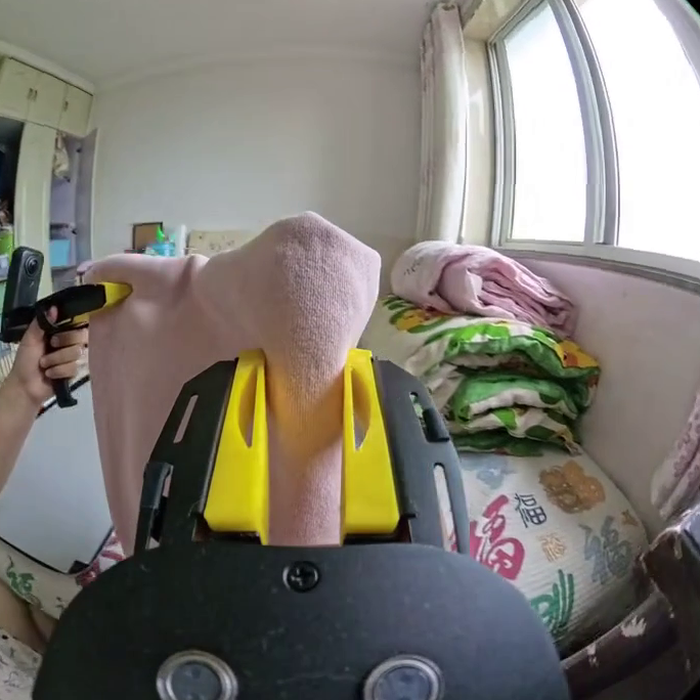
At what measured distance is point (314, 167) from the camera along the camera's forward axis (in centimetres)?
260.0

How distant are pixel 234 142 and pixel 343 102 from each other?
1210 mm

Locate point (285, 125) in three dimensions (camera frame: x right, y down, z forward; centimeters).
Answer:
(-57.8, -231.9, 240.2)

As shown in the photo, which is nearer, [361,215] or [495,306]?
[495,306]

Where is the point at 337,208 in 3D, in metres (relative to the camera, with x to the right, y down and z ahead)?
(-0.097, -1.449, 2.764)

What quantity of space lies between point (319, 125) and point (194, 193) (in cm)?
151.0

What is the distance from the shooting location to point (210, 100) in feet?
7.151

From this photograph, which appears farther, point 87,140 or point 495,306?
point 87,140

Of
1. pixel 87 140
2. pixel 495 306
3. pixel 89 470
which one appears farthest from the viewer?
pixel 87 140

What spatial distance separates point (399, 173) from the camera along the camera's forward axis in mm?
2683

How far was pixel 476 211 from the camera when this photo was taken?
2020 millimetres

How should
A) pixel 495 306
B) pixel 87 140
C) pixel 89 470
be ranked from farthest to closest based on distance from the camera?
pixel 87 140 → pixel 495 306 → pixel 89 470

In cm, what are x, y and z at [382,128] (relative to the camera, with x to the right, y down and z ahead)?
(41.6, -227.0, 249.5)

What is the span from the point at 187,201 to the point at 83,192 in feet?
4.964

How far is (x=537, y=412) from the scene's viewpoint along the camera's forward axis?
36.54 inches

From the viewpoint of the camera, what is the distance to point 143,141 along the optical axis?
2199 mm

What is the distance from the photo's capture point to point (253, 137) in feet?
7.914

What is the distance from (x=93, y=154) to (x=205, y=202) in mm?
1714

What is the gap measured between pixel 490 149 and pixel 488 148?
0.020m

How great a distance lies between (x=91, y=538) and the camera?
0.360 metres

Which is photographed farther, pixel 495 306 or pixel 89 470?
pixel 495 306

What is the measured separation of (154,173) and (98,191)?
802 millimetres

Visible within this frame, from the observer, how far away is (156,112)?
2103 mm
